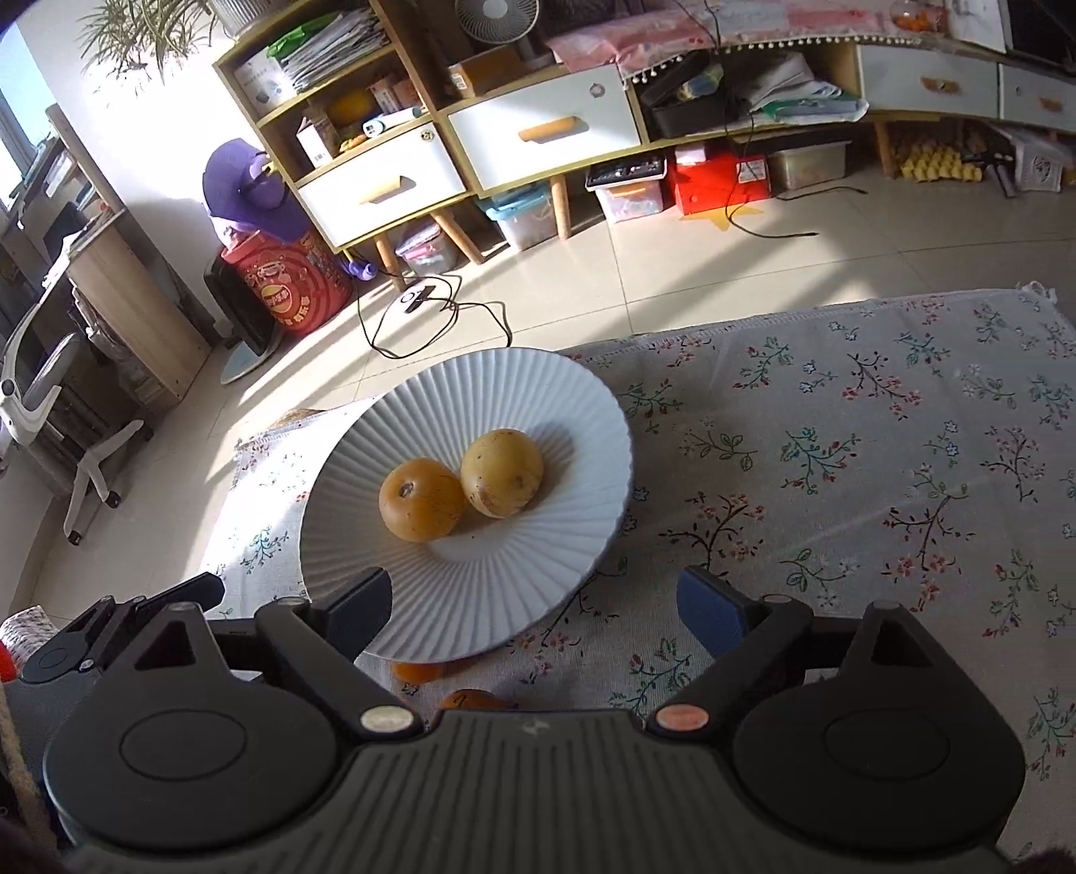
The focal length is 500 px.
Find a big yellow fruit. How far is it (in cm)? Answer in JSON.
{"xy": [502, 468], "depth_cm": 26.5}
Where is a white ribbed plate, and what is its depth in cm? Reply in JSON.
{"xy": [469, 589], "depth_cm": 25.6}
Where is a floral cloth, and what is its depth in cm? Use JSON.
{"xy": [846, 456], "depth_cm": 23.8}
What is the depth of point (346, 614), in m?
0.10
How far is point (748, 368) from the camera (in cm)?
29.8
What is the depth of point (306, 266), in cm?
118.5
